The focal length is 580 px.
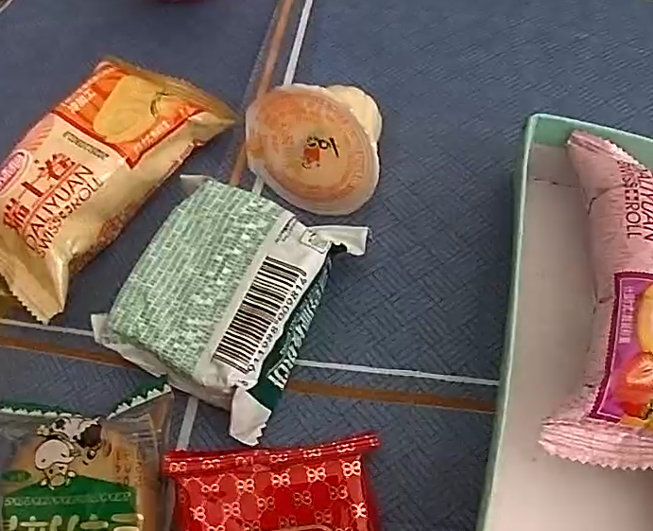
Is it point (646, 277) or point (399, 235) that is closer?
point (646, 277)

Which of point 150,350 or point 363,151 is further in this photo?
point 363,151

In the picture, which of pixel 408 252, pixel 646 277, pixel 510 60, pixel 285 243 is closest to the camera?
pixel 646 277

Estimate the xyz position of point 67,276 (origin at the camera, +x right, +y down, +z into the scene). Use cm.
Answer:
(-8.4, 0.1, 17.7)

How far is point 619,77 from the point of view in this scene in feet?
0.734

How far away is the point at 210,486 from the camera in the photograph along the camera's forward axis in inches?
5.61

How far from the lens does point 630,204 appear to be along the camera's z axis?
15.1cm

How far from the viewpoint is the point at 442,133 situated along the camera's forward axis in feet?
0.694

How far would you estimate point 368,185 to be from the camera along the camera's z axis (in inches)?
7.27

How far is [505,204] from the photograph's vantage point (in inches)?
7.67

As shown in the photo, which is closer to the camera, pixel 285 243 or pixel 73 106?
pixel 285 243

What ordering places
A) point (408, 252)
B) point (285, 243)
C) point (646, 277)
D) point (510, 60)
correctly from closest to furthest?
1. point (646, 277)
2. point (285, 243)
3. point (408, 252)
4. point (510, 60)

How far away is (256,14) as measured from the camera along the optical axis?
25.8cm

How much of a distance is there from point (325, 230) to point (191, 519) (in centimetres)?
9.3

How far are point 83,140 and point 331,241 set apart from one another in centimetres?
9.5

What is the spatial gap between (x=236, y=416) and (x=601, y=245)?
0.113 meters

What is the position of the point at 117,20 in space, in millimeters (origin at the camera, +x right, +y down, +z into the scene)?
(-104, -133, 273)

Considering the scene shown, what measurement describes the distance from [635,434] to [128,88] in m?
0.199

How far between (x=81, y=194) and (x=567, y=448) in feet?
0.533

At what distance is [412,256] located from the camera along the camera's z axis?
0.188 meters

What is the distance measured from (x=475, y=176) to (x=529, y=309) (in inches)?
2.15

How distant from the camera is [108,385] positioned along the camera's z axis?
17.4 cm

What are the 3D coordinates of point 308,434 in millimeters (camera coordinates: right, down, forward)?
(-5, 48, 162)
